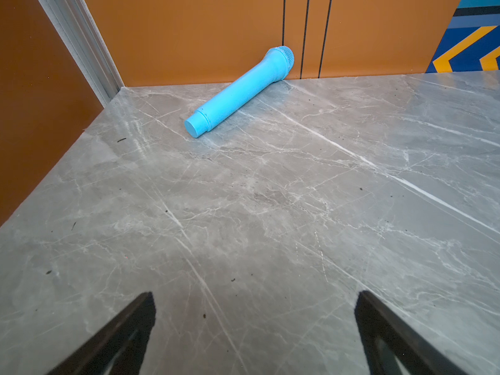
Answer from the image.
To face the light-blue toy microphone at (274, 67) head-on, the hand should translate 3.6 centimeters right and 9.3 centimeters up.
